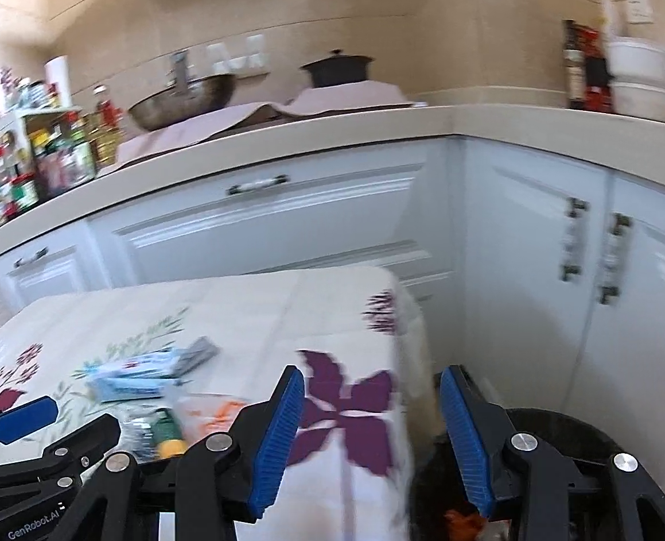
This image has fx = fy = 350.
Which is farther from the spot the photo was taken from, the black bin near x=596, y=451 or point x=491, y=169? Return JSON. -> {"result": "point x=491, y=169"}
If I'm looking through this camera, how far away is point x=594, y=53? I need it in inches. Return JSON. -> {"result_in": 21.9}
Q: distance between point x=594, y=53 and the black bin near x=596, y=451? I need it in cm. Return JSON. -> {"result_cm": 85.7}
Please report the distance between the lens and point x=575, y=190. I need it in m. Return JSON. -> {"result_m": 0.376}
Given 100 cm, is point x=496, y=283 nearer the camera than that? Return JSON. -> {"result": true}
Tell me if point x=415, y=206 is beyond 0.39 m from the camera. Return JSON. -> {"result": true}
